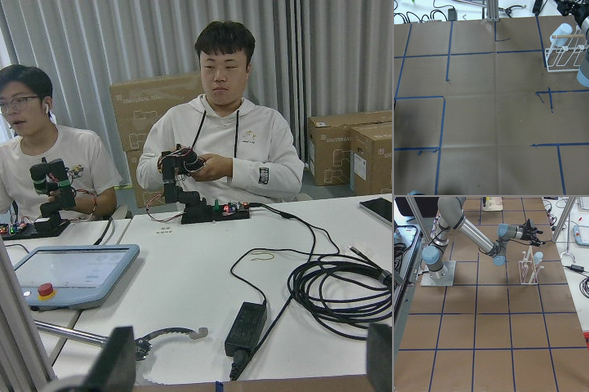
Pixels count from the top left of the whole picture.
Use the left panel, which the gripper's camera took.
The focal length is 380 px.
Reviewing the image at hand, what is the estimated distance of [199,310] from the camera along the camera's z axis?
739mm

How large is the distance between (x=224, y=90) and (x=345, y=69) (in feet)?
6.937

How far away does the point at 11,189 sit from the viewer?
4.863ft

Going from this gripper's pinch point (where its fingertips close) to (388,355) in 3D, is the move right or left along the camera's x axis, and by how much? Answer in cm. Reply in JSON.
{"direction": "right", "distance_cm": 4.1}

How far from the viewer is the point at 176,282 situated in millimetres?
831

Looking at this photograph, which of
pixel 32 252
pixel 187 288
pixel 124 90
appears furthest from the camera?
pixel 124 90

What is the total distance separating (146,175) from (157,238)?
484 millimetres

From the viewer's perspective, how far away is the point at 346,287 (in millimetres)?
728

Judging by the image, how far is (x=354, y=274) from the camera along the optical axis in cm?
76.2

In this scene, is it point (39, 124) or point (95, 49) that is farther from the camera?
point (95, 49)

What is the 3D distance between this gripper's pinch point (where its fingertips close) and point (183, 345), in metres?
0.540

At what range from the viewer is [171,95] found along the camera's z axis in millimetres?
2767

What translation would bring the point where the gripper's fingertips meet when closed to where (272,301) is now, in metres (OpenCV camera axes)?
(0.126, 0.146, 0.571)

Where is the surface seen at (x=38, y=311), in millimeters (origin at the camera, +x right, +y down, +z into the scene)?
(-318, 234, 791)

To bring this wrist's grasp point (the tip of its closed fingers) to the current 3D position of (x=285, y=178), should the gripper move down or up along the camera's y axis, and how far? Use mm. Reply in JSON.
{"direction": "up", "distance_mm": 120}

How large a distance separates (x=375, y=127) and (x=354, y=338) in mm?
2371

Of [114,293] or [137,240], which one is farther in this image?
[137,240]

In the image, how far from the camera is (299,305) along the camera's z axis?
27.78 inches

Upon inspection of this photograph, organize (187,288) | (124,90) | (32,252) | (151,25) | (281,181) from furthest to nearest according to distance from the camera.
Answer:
(151,25) → (124,90) → (281,181) → (32,252) → (187,288)

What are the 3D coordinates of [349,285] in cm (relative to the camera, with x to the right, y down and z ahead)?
(30.3, 17.7, 73.4)

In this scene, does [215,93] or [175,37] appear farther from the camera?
[175,37]

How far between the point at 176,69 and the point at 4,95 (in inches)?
78.63

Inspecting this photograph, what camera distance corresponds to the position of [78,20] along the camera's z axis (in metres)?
3.058

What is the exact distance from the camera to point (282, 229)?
3.201 feet

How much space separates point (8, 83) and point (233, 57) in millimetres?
756

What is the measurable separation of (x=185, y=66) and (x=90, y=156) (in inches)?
75.41

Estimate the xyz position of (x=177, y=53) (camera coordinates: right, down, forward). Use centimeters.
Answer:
(-14.7, -114.9, 307.7)
